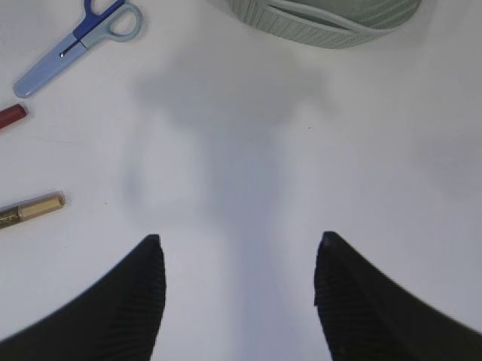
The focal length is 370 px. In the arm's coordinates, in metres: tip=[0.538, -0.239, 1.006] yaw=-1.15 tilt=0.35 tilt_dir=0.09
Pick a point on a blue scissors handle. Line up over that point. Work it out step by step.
Blue scissors handle: at (93, 19)
Where the gripper would land: (206, 172)
Gap right in the image ≈ -0.093 m
Gap up in the image ≈ 0.130 m
Image right, in the arm's axes = (cos(yaw), sin(yaw)) = (cos(-1.15), sin(-1.15)) = (0.408, -0.913)
Image up, in the arm's axes = (-sin(yaw), cos(yaw)) = (0.913, 0.408)
Move = gap right * image right + gap up * image up = -0.093 * (0.408, -0.913) + 0.130 * (0.913, 0.408) = (0.081, 0.138) m
Target = tip + move = (0.538, -0.239) + (0.081, 0.138) = (0.619, -0.101) m
Distance to move = sqrt(0.081^2 + 0.138^2) = 0.160 m
Lined up already (within 0.02 m)? 0.160 >= 0.02, so no
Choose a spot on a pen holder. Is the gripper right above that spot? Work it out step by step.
Pen holder: at (332, 24)
Where the gripper would land: (206, 172)
Gap right in the image ≈ 0.086 m
Gap up in the image ≈ 0.111 m
Image right, in the arm's axes = (cos(yaw), sin(yaw)) = (cos(-1.15), sin(-1.15)) = (0.408, -0.913)
Image up, in the arm's axes = (-sin(yaw), cos(yaw)) = (0.913, 0.408)
Move = gap right * image right + gap up * image up = 0.086 * (0.408, -0.913) + 0.111 * (0.913, 0.408) = (0.136, -0.033) m
Target = tip + move = (0.538, -0.239) + (0.136, -0.033) = (0.674, -0.272) m
Distance to move = sqrt(0.136^2 + (-0.033)^2) = 0.140 m
Lined up (within 0.02 m)? 0.140 >= 0.02, so no
